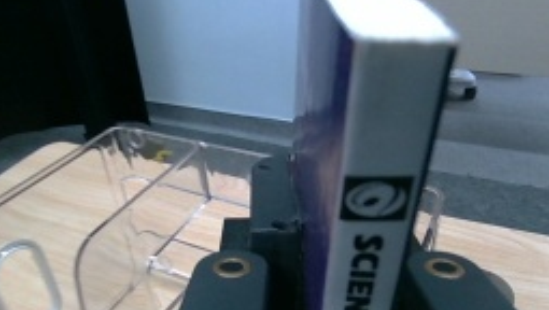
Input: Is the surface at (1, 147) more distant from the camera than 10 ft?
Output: no
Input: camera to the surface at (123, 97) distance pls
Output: 5.8 ft
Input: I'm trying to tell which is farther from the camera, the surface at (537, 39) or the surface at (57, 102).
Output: the surface at (57, 102)
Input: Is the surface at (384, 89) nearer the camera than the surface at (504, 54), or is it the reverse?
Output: the surface at (384, 89)
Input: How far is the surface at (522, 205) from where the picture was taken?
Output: 4.6 ft
